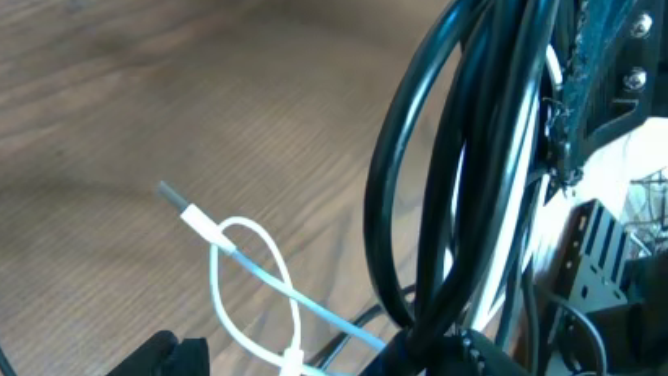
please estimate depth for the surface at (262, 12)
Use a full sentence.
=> In this image, the depth of the surface at (262, 12) is roughly 477 mm.
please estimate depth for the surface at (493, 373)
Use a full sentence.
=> In this image, the depth of the surface at (493, 373) is roughly 75 mm.
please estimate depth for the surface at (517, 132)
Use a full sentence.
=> In this image, the depth of the surface at (517, 132) is roughly 92 mm.
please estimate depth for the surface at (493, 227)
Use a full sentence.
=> In this image, the depth of the surface at (493, 227) is roughly 94 mm.
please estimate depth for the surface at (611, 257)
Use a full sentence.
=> In this image, the depth of the surface at (611, 257) is roughly 578 mm.
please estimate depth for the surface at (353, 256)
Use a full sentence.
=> In this image, the depth of the surface at (353, 256) is roughly 422 mm.
